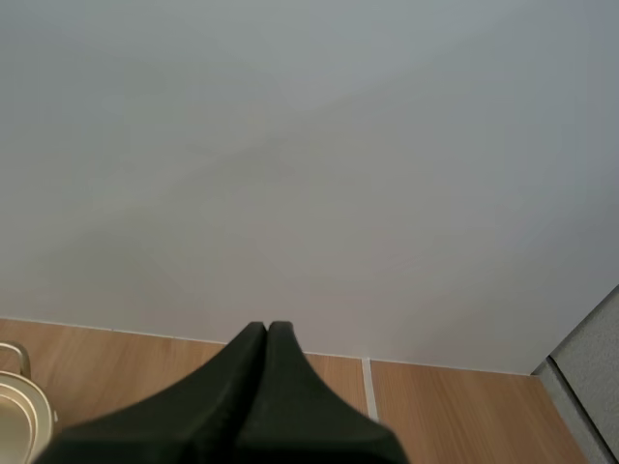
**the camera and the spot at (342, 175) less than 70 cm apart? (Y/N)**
Y

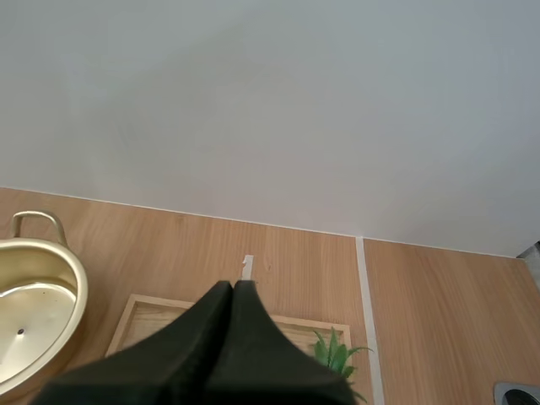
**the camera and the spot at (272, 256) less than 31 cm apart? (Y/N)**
N

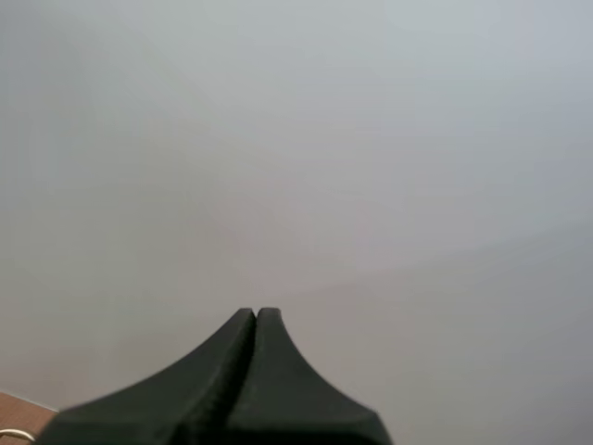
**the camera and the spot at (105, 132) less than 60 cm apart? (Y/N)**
Y

